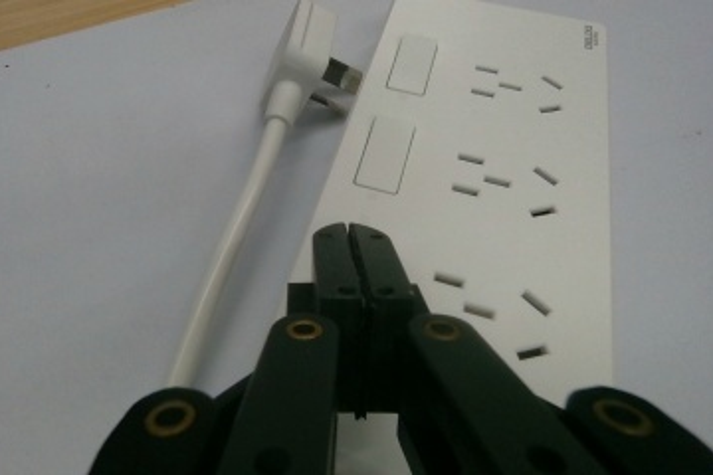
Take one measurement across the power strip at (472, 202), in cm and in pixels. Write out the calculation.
True span ~ 8.9 cm
Edge pixels: (319, 202), (609, 202)
Span in pixels = 609 - 319 = 290 px
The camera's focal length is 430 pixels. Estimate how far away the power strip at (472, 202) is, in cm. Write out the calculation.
Distance from the camera = focal length * true span / span in pixels = 430 * 8.9 / 290 = 13.2 cm
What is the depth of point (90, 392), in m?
0.13
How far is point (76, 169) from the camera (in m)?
0.17
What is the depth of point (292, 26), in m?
0.16
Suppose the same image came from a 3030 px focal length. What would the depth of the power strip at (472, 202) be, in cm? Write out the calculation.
Distance from the camera = focal length * true span / span in pixels = 3030 * 8.9 / 290 = 93.0 cm
